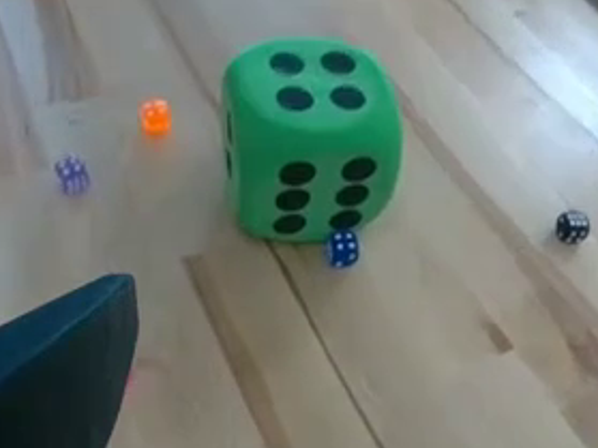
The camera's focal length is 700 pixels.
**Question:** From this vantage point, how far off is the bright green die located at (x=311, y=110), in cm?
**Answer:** About 31.7 centimetres

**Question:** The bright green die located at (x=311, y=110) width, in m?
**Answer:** About 0.082 metres

